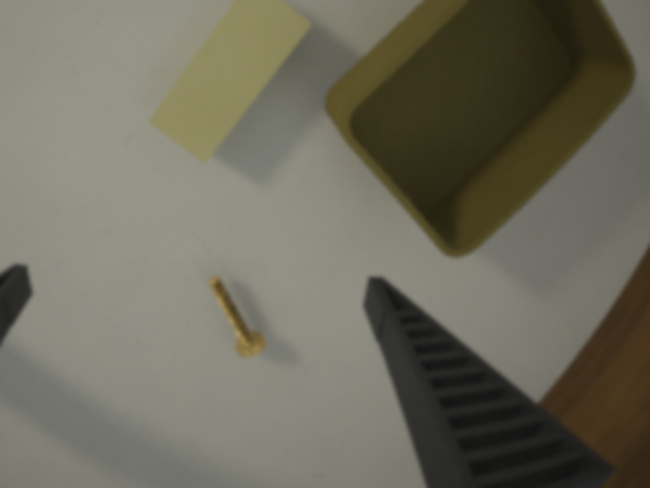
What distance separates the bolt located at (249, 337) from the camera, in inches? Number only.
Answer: 11
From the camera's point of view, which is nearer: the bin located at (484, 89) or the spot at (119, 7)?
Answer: spot at (119, 7)
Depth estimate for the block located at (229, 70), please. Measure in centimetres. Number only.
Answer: 21
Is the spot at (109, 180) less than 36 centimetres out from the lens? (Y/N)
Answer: Y
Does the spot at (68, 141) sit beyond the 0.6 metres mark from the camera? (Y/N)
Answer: N
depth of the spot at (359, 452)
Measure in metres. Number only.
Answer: 0.36
